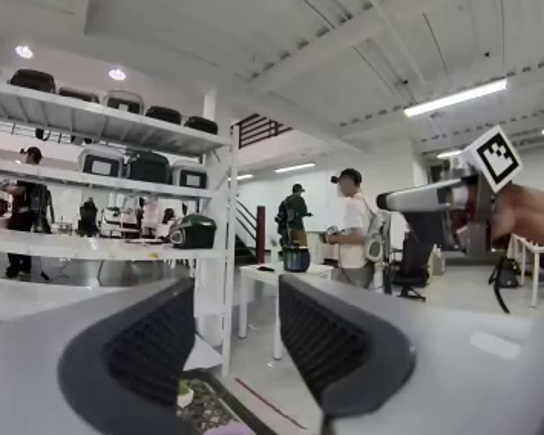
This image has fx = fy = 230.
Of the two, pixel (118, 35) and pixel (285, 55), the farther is pixel (285, 55).
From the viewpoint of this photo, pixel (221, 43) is 1.79 m away.
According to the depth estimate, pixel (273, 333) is 2.61 m from the camera.
